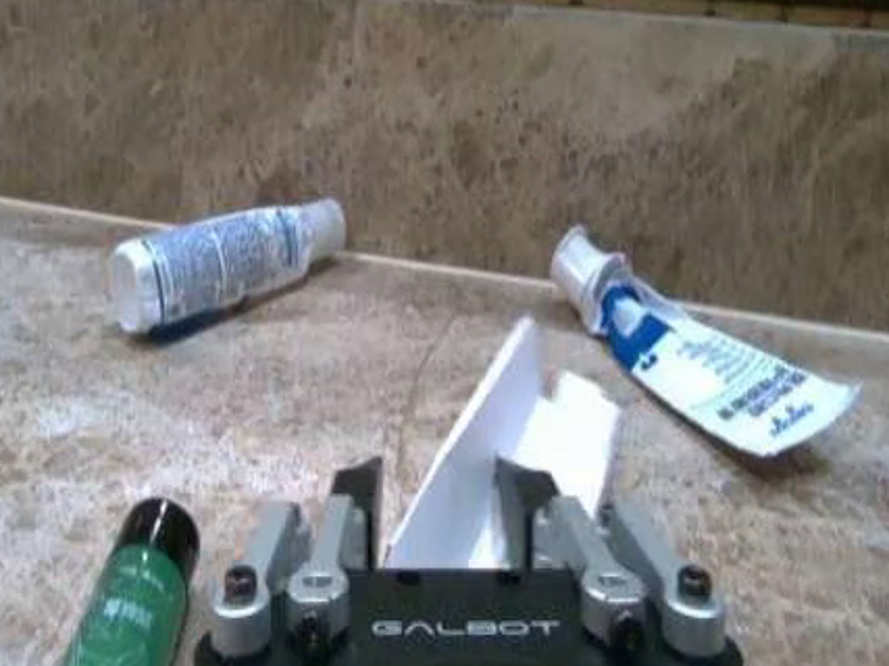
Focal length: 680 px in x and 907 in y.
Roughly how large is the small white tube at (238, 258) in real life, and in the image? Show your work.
Real size ≈ 13.9 cm
Opposite edges: (113, 292), (344, 231)
Size in pixels = √((344 - 113)² + (292 - 231)²) = 239 px
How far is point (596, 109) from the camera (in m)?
0.38
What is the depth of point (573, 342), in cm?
35.7
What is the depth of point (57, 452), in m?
0.27
